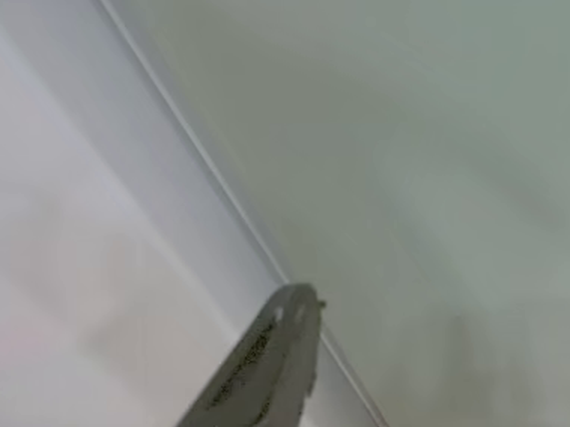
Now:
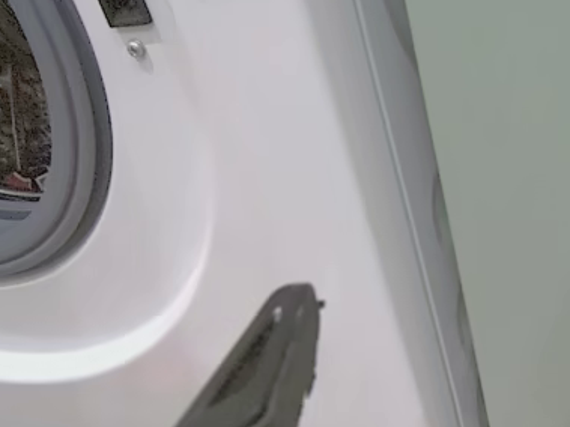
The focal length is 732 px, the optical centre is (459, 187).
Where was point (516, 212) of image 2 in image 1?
[264, 40]
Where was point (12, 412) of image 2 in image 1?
out of view
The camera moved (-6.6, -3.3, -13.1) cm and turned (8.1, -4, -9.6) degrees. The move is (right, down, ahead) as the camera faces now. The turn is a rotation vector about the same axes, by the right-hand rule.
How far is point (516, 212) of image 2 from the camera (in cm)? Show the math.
Match in image 1: (264, 40)
Lens distortion: small
With the camera's turn undone = (264, 40) rotated by (-8.1, 4, 9.6) degrees = (339, 121)
Disparity in x = 339 - 516 = -177 px
Pixels from centre = 339 - 459 = -120 px
Depth = (focal length × move right - pixels from centre × move ahead) / disparity = (732 × (-6.6) - (-120) × (-13.1)) / (-177) = (-4831.2 - 1572) / (-177) = -6403.2 / (-177) = 36.2 cm
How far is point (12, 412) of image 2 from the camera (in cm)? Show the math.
Match in image 1: out of view, so can't triangulate
Depth ≈ 55.0 cm
